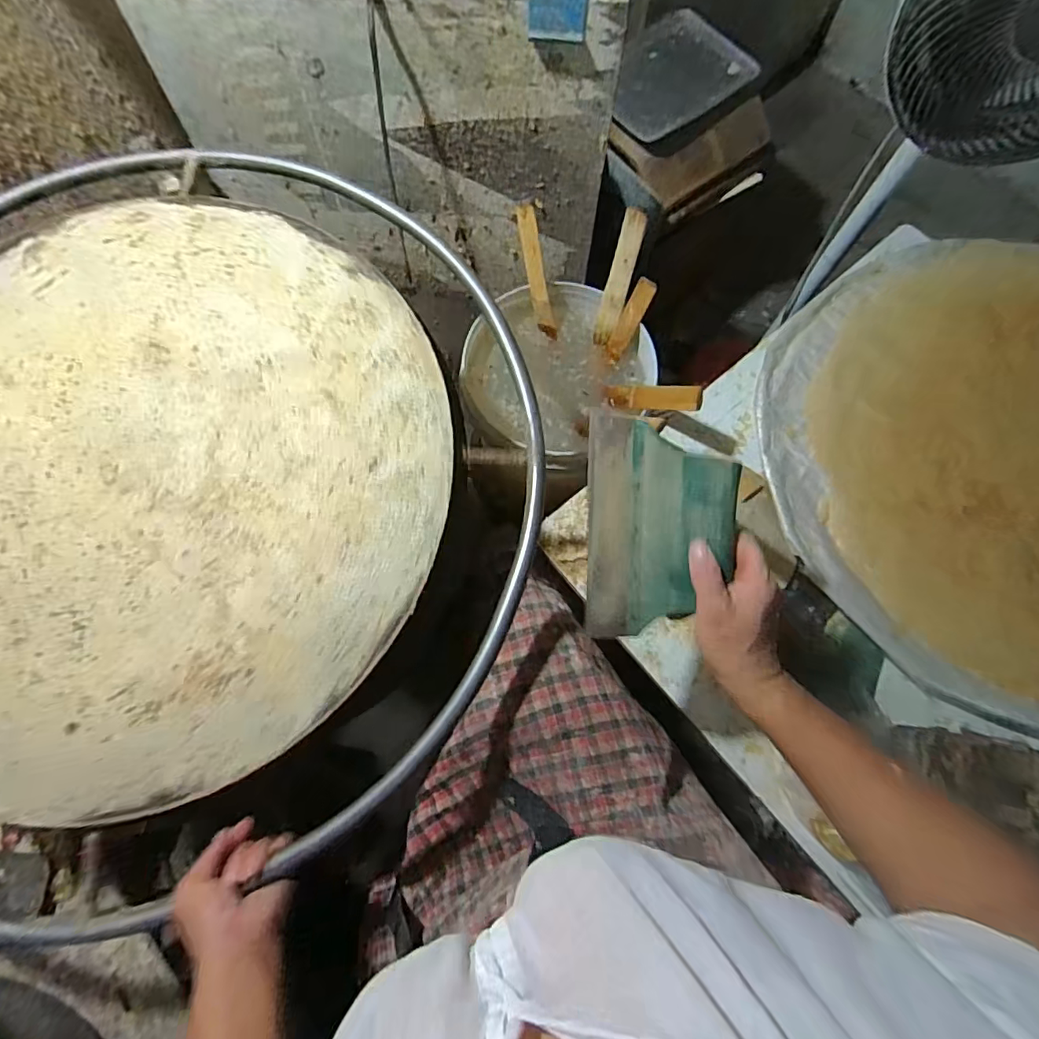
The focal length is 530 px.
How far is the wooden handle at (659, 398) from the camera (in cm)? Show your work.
Opposite edges: (605, 398), (702, 398)
True size ≈ 13.5 cm
Apparent size = 702 − 605 = 97 px
Depth = focal length × true size ÷ apparent size = 530 × 13.5 ÷ 97 = 73.8 cm
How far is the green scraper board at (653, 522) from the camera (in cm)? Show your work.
Opposite edges: (631, 413), (627, 636)
True size ≈ 19.0 cm
Apparent size = √((631 − 627)² + (636 − 413)²) = 223 px
Depth = focal length × true size ÷ apparent size = 530 × 19.0 ÷ 223 = 45.2 cm
